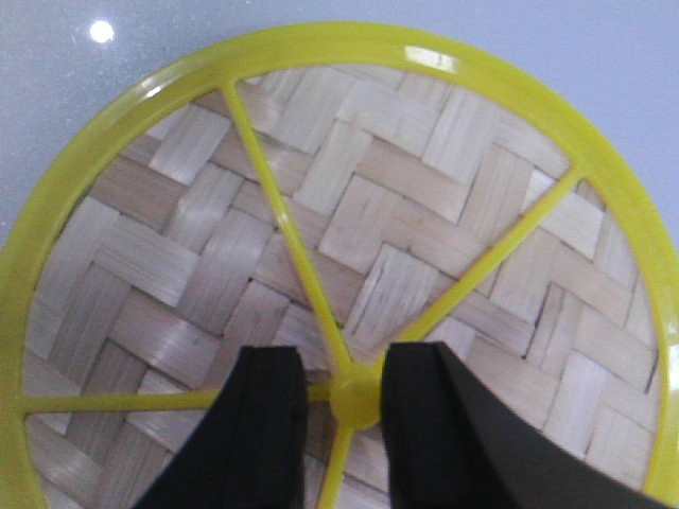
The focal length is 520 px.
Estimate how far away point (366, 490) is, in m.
0.14
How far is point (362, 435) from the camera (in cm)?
14.0
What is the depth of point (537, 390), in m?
0.15
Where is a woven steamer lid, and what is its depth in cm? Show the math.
Pixel: (453, 225)
Endpoints: (40, 273), (642, 253)
Size in pixels = sqrt((642 - 40)^2 + (273 - 253)^2) = 602 px
Actual size ≈ 18.3 cm
Distance from the camera = focal length * actual size / size in pixels = 520 * 18.3 / 602 = 15.8 cm
